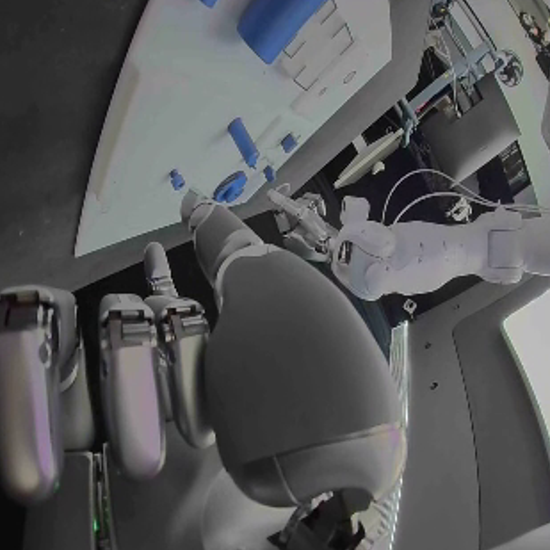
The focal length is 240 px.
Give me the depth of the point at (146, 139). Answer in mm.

150 mm

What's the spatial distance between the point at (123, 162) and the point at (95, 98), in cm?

5 cm

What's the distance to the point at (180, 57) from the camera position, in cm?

12 cm

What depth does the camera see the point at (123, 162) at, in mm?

151 mm

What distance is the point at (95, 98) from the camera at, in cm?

11 cm

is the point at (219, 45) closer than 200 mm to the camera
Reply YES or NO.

YES

